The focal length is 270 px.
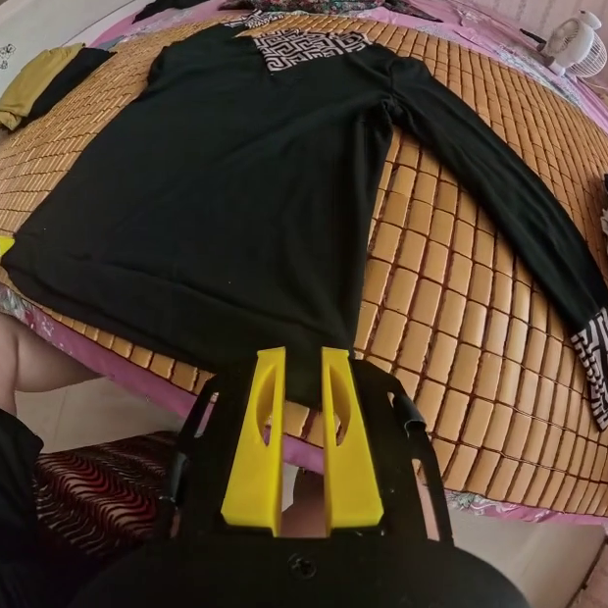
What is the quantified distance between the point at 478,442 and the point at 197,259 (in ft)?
0.97

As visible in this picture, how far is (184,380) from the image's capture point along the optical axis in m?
0.21

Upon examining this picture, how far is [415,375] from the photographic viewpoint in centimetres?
20.6

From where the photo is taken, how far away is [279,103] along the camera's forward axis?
31.6 cm

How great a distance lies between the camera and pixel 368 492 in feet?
0.18

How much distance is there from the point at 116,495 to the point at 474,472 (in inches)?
17.12

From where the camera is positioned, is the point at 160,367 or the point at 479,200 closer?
the point at 160,367

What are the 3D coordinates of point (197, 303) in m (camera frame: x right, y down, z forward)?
(-0.090, -0.002, 0.224)

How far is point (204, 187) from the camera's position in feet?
0.90

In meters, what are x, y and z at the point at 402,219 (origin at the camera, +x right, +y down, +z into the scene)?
(0.094, -0.084, 0.252)

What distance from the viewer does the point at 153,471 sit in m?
0.37

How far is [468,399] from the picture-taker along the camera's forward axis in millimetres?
197

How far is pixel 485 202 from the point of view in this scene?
0.25 metres

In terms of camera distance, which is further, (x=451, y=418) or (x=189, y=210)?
(x=189, y=210)

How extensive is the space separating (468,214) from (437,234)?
0.05 m

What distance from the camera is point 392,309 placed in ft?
0.74

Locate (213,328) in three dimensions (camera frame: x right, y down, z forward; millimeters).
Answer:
(-74, 18, 217)

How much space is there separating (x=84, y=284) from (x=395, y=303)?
0.31 m

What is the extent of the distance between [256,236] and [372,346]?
139 millimetres

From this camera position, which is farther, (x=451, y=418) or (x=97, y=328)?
(x=97, y=328)

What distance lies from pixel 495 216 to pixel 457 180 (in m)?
0.06
